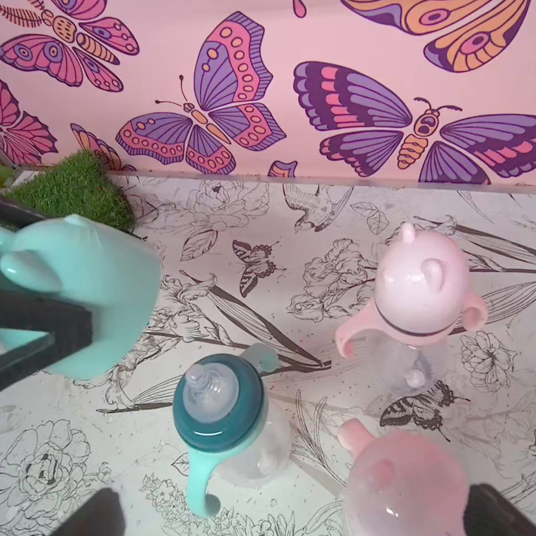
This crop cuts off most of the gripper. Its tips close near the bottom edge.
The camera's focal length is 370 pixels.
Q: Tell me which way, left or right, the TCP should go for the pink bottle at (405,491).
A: right
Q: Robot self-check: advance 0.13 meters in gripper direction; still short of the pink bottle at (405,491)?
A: no
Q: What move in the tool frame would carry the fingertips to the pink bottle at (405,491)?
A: right by 0.054 meters, down by 0.069 meters, forward by 0.059 meters
